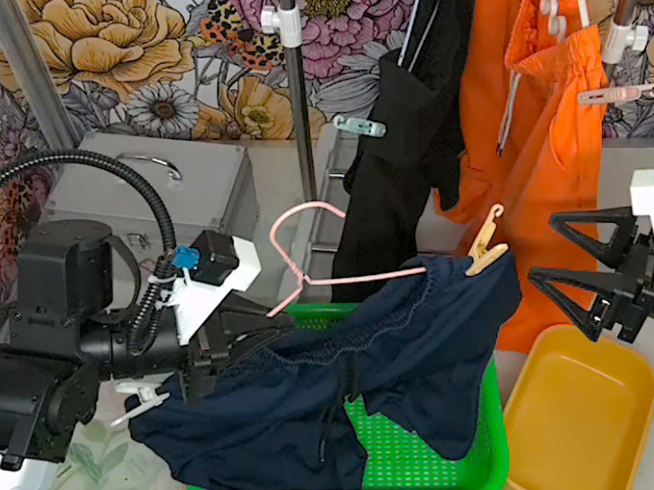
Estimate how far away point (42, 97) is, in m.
1.15
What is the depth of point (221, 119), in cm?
123.2
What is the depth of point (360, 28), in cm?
108.8
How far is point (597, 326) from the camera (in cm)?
57.2
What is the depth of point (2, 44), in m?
1.06
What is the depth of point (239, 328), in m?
0.56
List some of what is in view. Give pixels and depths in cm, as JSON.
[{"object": "pink clothespin", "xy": [589, 96], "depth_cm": 67.4}, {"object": "yellow plastic tray", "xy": [581, 404], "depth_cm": 93.0}]
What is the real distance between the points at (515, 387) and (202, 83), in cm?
71.4
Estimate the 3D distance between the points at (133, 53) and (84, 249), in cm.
72.1
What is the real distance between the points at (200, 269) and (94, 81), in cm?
79.2
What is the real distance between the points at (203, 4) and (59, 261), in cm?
68.2
